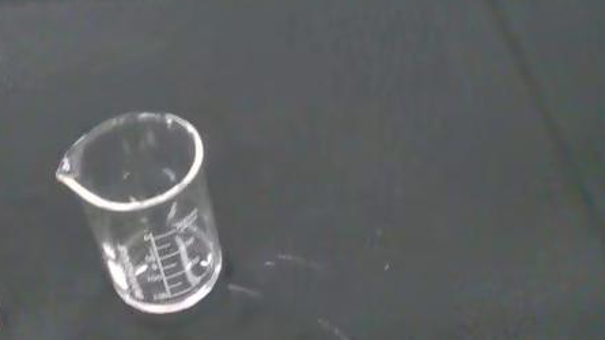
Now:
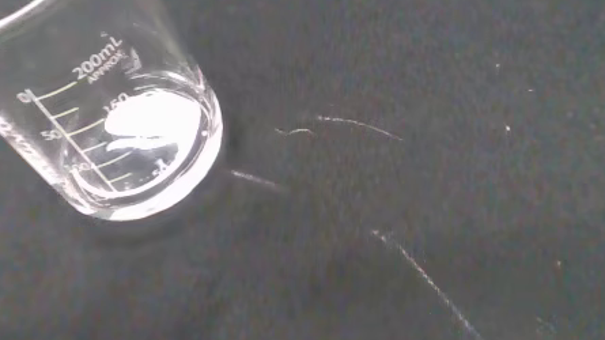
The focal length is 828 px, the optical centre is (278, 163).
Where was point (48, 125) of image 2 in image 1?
[150, 253]
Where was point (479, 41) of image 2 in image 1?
[368, 218]
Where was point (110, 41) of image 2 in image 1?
[195, 207]
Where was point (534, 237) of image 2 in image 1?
[404, 324]
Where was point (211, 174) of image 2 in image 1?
[215, 287]
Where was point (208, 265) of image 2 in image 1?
[222, 338]
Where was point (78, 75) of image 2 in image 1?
[175, 228]
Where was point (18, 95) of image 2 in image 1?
[144, 236]
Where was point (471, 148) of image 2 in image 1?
[368, 277]
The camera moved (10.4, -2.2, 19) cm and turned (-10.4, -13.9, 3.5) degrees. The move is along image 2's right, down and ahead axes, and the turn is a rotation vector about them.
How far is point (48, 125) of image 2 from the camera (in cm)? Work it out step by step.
Match in image 1: (150, 253)
Lens distortion: small
Corrected for the turn = (150, 253) rotated by (10.4, 13.9, -3.5) degrees = (354, 103)
Shift in x = 354 - 48 = 306 px
Pixels from centre = 354 - 278 = 76 px
Depth = (focal length * move right - pixels from centre * move ahead) / shift = (828 * 10.4 - 76 * 19) / 306 = (8611.2 - 1444) / 306 = 7167.2 / 306 = 23.4 cm
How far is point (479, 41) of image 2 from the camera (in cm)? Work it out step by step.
Match in image 1: (368, 218)
Lens distortion: small
Corrected for the turn = (368, 218) rotated by (10.4, 13.9, -3.5) degrees = (581, 53)
Shift in x = 581 - 479 = 102 px
Pixels from centre = 581 - 278 = 303 px
Depth = (focal length * move right - pixels from centre * move ahead) / shift = (828 * 10.4 - 303 * 19) / 102 = (8611.2 - 5757) / 102 = 2854.2 / 102 = 28.0 cm
